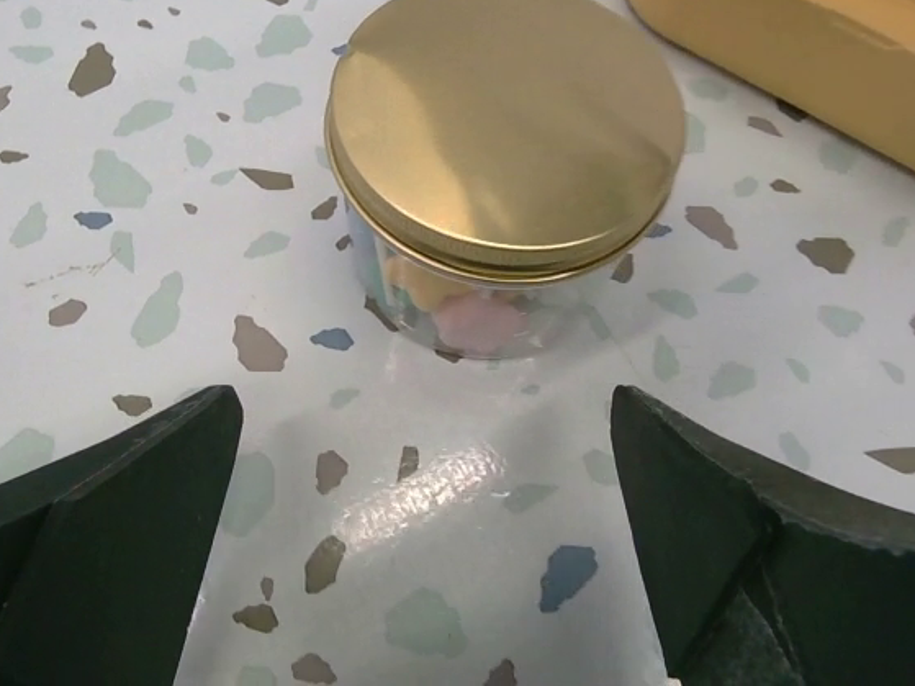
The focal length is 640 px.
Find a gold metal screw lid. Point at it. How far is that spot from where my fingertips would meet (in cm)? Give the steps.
Where the fingertips would meet: pixel (423, 403), depth ≈ 14.8 cm
Gold metal screw lid: pixel (506, 121), depth ≈ 13.8 cm
Ahead = object depth − fingertip depth = 13.8 − 14.8 = -1.0 cm
Right of the fingertips ≈ 1.8 cm
Down from the fingertips ≈ -6.3 cm
Distance = √(ahead² + right² + down²) = √((-1.0)² + 1.8² + (-6.3)²) = 6.6 cm
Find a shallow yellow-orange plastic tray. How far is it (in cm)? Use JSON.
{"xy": [842, 48], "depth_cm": 21.2}
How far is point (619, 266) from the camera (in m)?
0.20
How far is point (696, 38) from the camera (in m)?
0.24
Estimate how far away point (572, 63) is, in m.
0.15
